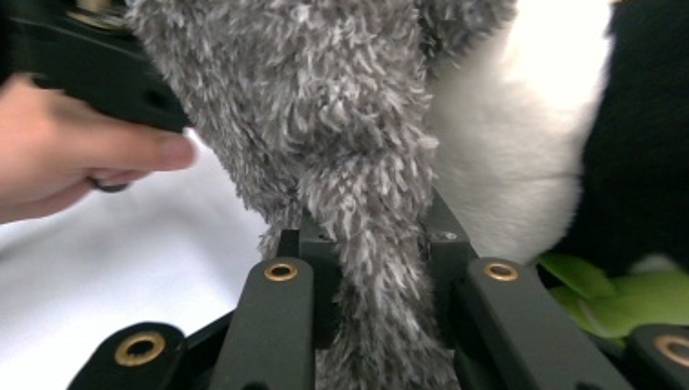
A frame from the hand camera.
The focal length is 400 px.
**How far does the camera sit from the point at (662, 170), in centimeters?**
11.6 centimeters

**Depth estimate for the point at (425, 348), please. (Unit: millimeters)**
80 millimeters

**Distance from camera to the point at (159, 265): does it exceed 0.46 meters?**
Nope

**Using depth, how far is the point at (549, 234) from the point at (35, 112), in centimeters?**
22.1 centimeters

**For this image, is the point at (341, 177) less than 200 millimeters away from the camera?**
Yep

